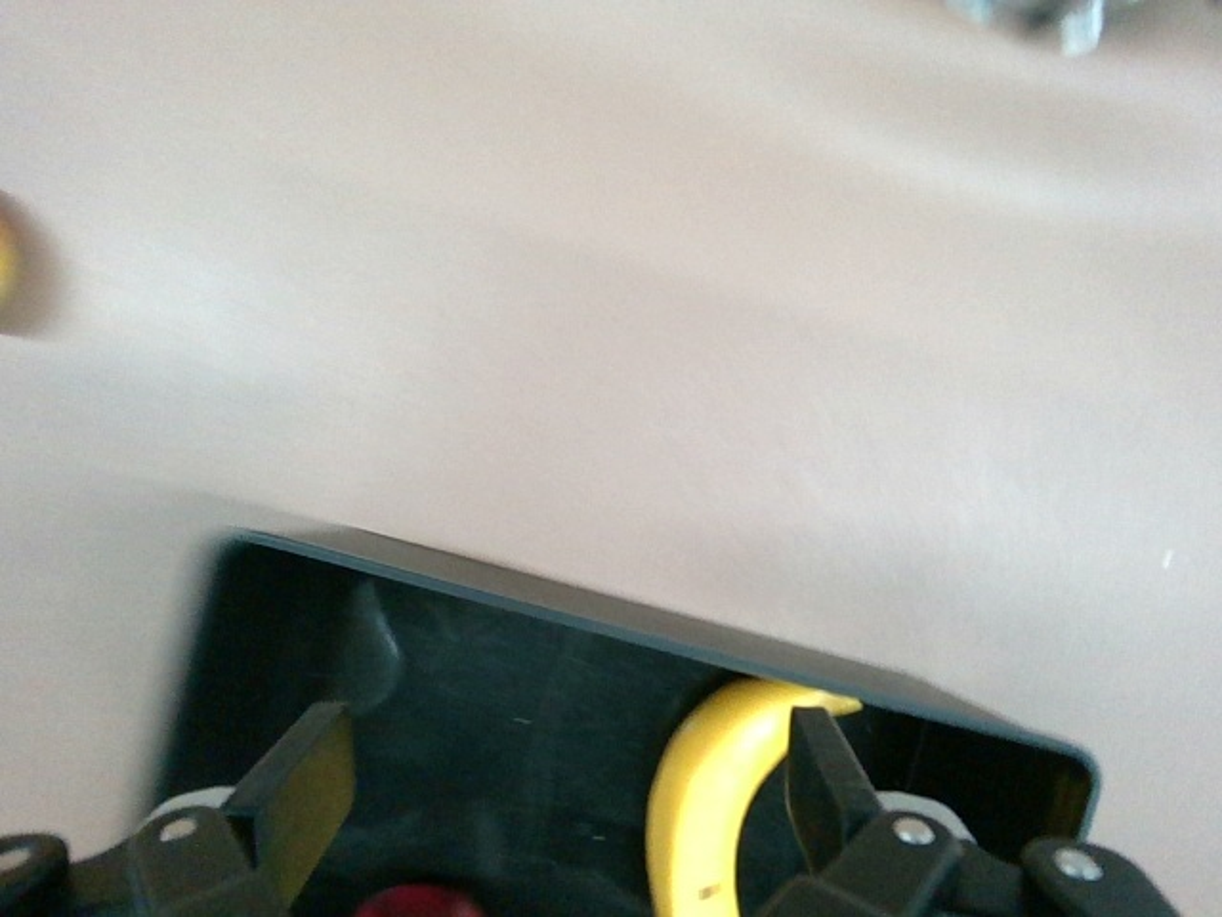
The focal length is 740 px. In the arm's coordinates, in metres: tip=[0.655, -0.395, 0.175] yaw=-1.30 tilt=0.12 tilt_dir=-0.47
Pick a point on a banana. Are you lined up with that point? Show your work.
Banana: at (728, 746)
Going straight down, the gripper lands at: (566, 601)
Offset right in the picture ≈ 0.066 m
Offset up in the picture ≈ -0.056 m
Picture right, in the arm's axes = (cos(yaw), sin(yaw)) = (cos(-1.30), sin(-1.30)) = (0.267, -0.964)
Picture up, in the arm's axes = (-sin(yaw), cos(yaw)) = (0.964, 0.267)
Move = offset right * picture right + offset up * picture up = 0.066 * (0.267, -0.964) + (-0.056) * (0.964, 0.267) = (-0.036, -0.079) m
Target = tip + move = (0.655, -0.395) + (-0.036, -0.079) = (0.619, -0.474) m
Distance to move = sqrt((-0.036)^2 + (-0.079)^2) = 0.087 m
Lined up (within 0.02 m)? 0.087 >= 0.02, so no
